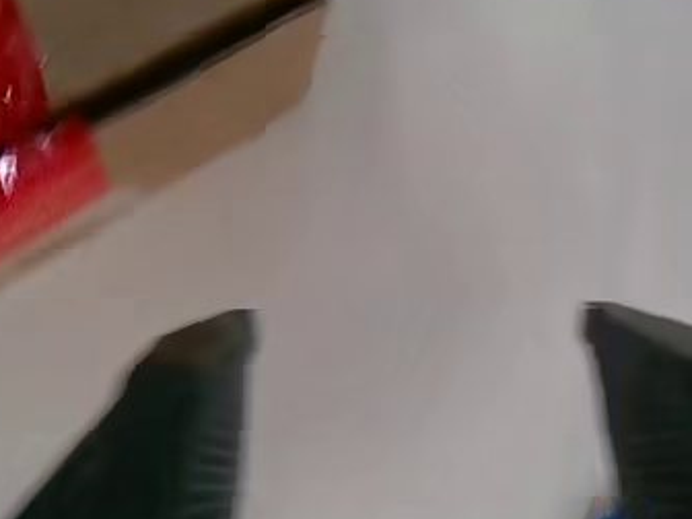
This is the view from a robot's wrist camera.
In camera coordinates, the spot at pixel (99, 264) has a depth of 0.172 m.
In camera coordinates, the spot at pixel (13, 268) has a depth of 0.164 m.
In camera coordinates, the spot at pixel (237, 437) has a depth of 0.090 m.
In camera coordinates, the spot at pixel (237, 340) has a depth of 0.095 m.
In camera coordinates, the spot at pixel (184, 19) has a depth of 0.142 m.
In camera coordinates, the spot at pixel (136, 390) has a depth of 0.077 m.
